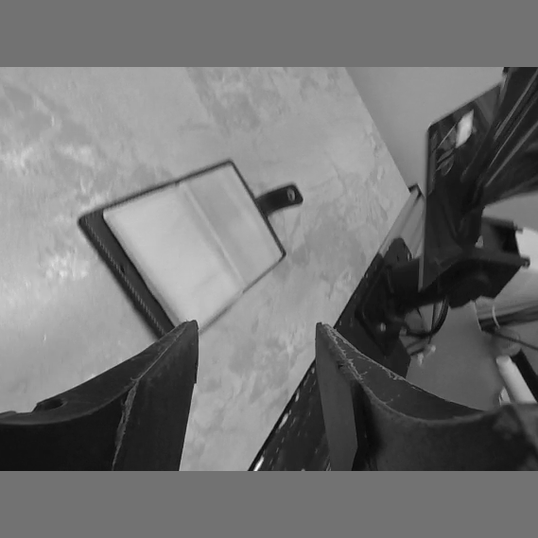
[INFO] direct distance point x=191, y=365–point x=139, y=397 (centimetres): 5.4
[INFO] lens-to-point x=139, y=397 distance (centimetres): 8.6
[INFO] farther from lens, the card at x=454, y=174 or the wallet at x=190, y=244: wallet
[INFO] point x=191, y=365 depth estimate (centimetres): 13.9
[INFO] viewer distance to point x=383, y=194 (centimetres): 58.3
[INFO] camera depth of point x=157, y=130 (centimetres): 29.0
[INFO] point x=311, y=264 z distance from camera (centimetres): 38.6
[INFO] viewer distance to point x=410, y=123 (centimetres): 63.6
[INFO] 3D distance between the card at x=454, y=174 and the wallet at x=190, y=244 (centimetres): 17.6
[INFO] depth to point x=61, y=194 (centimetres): 22.2
